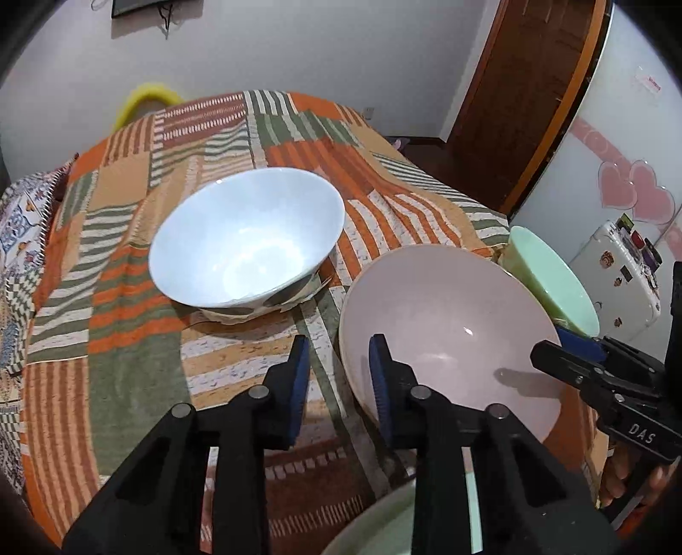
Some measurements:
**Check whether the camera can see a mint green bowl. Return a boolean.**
true

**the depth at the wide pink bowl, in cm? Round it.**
18

